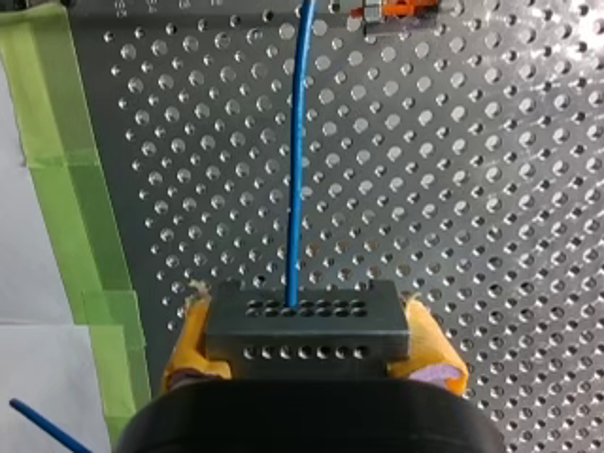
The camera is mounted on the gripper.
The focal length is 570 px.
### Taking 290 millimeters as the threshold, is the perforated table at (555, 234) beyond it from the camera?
yes

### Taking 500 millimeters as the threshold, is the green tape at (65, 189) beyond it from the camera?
no

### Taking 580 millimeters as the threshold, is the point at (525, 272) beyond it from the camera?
no

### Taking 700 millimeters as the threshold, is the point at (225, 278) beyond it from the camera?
no

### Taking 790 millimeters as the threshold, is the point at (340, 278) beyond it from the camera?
no

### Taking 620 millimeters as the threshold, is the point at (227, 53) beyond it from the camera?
no

